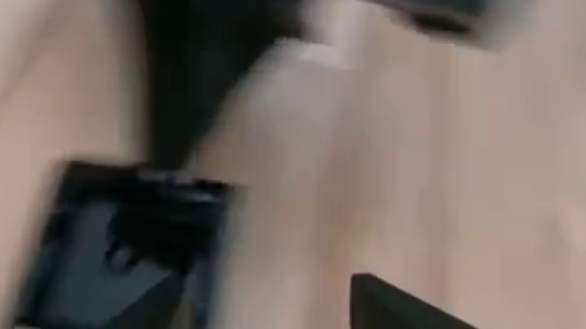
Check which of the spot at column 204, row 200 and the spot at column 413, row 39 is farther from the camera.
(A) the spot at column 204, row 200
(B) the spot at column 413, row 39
(B)
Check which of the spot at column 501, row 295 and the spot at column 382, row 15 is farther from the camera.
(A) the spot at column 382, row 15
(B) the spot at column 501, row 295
(A)
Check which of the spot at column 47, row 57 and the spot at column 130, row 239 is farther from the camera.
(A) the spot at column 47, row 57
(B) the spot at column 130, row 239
(A)
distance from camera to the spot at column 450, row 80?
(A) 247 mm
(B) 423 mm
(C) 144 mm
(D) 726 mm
(A)
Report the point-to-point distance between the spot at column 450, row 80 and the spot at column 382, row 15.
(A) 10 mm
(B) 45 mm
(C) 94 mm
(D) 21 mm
(B)
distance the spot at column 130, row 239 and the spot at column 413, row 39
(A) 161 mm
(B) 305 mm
(A)
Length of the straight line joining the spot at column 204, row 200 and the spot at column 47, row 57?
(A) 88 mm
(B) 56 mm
(A)
